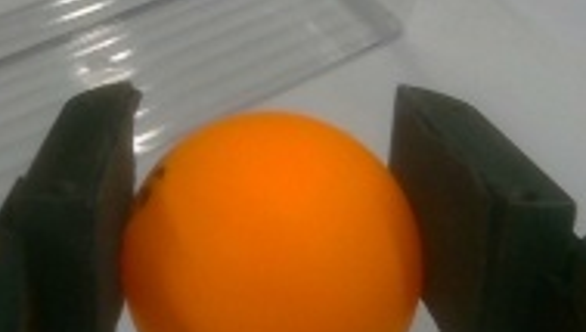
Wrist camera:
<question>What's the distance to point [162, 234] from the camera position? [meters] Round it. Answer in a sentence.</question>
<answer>The z-distance from the camera to point [162, 234] is 0.08 m.</answer>
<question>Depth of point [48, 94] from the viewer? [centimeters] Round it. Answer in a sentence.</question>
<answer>The distance from the camera to point [48, 94] is 19 cm.</answer>
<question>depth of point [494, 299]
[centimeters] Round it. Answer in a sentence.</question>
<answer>The estimated depth of point [494, 299] from the camera is 8 cm.</answer>
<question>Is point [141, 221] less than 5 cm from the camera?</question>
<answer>no</answer>
